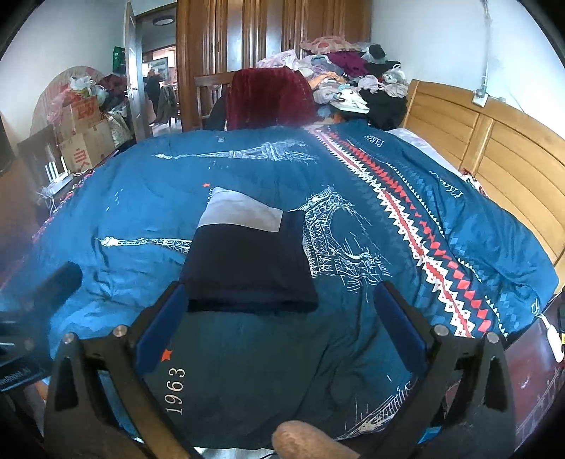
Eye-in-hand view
From where this photo was taken, how far away is the surface at column 285, row 140? -> The range from the camera to the surface at column 285, row 140 is 1.116 meters.
What's the z-distance of the surface at column 188, row 208 from the camera? -> In this image, the depth of the surface at column 188, row 208 is roughly 0.606 meters.
Work out whether the surface at column 379, row 348 or the surface at column 417, row 338 is the more distant one. -> Out of the surface at column 379, row 348 and the surface at column 417, row 338, the one further from the camera is the surface at column 379, row 348.
Which is nearer to us in this shot, the surface at column 313, row 211 or the surface at column 413, row 103? -> Out of the surface at column 313, row 211 and the surface at column 413, row 103, closest to the camera is the surface at column 313, row 211.
need distance the surface at column 379, row 348 to the surface at column 188, row 208 -> A straight line from the surface at column 379, row 348 to the surface at column 188, row 208 would be 0.597 meters long.
